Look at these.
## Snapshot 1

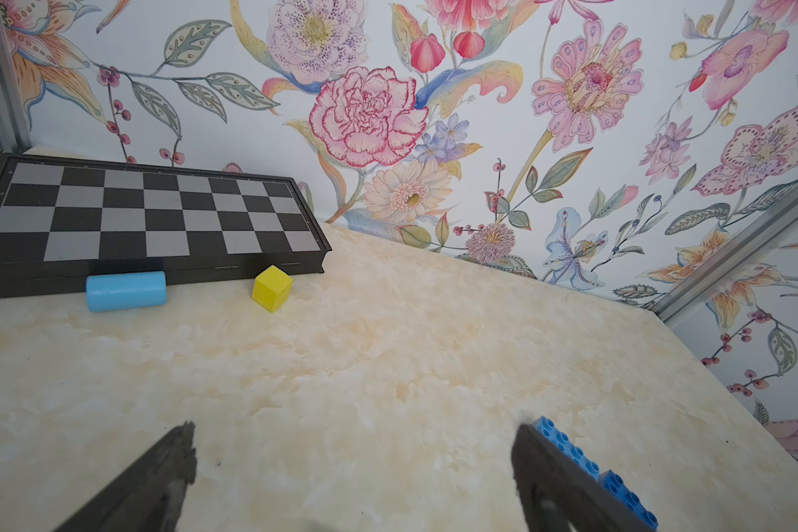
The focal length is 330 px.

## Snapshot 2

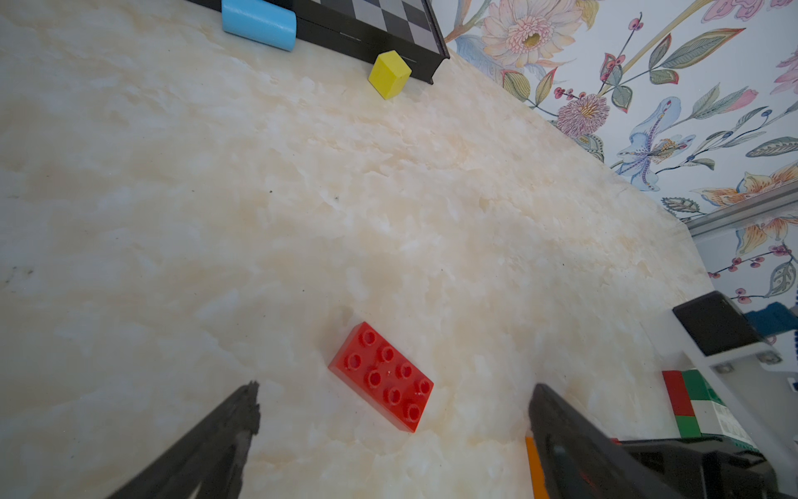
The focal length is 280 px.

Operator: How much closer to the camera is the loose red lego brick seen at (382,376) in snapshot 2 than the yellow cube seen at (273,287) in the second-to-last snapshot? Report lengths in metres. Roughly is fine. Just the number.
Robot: 0.16
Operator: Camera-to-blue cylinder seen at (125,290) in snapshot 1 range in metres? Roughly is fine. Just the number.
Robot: 0.28
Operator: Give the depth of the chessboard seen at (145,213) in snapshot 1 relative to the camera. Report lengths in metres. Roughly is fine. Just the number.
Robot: 0.34
